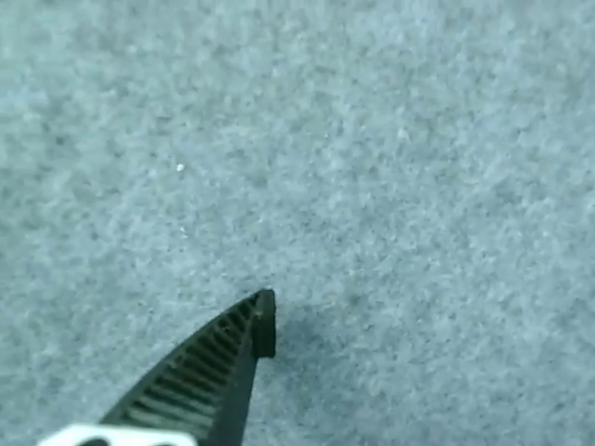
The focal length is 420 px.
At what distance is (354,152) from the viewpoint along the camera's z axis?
0.126m

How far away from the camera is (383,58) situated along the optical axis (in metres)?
0.125

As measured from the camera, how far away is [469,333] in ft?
0.445

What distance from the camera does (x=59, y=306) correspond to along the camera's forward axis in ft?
0.392

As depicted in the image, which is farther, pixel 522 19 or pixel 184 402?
pixel 522 19

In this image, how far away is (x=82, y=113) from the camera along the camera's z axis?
11.6 centimetres

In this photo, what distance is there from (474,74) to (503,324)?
0.262ft

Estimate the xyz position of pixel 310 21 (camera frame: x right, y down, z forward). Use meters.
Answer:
(0.001, -0.058, 0.122)

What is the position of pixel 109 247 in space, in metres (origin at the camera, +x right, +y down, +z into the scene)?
(-0.057, 0.007, 0.120)

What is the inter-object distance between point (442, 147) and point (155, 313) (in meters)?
0.100

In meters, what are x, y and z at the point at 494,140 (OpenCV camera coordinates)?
(0.058, -0.026, 0.132)

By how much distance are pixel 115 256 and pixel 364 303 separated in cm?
7.5

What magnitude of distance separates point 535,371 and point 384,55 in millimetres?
113

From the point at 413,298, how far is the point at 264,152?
0.065m

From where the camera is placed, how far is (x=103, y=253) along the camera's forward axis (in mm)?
120

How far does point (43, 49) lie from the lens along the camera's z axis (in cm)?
11.4

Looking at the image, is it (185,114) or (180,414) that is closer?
(180,414)

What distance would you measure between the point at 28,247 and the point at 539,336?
0.159 metres

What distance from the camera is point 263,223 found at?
0.124 metres

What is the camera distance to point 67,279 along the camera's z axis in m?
0.119

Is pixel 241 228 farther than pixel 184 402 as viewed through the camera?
Yes
